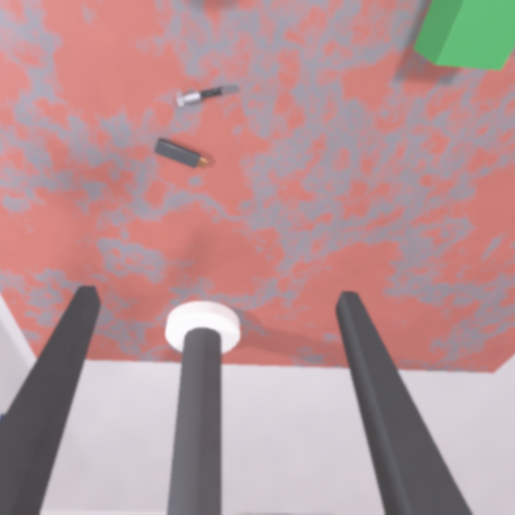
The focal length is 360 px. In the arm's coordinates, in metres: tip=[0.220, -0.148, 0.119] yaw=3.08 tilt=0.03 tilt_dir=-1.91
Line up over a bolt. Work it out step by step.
Bolt: at (197, 95)
Where the gripper would land: (221, 100)
Error right in the image ≈ -0.016 m
Error up in the image ≈ 0.005 m
Image right, in the arm's axes = (cos(yaw), sin(yaw)) = (cos(3.08), sin(3.08)) = (-0.998, 0.062)
Image up, in the arm's axes = (-sin(yaw), cos(yaw)) = (-0.062, -0.998)
Move = error right × image right + error up × image up = -0.016 × (-0.998, 0.062) + 0.005 × (-0.062, -0.998) = (0.016, -0.006) m
Target = tip + move = (0.220, -0.148) + (0.016, -0.006) = (0.236, -0.154) m
Distance to move = √(0.016² + (-0.006)²) = 0.017 m
Lined up before moving (within 0.02 m)? 0.017 < 0.02, so yes
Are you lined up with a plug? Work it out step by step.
Plug: at (180, 154)
Where the gripper would land: (221, 100)
Error right in the image ≈ -0.032 m
Error up in the image ≈ -0.041 m
Image right, in the arm's axes = (cos(yaw), sin(yaw)) = (cos(3.08), sin(3.08)) = (-0.998, 0.062)
Image up, in the arm's axes = (-sin(yaw), cos(yaw)) = (-0.062, -0.998)
Move = error right × image right + error up × image up = -0.032 × (-0.998, 0.062) + (-0.041) × (-0.062, -0.998) = (0.034, 0.039) m
Target = tip + move = (0.220, -0.148) + (0.034, 0.039) = (0.254, -0.109) m
Distance to move = √(0.034² + 0.039²) = 0.052 m
Lined up (within 0.02 m)? 0.052 ≥ 0.02, so no
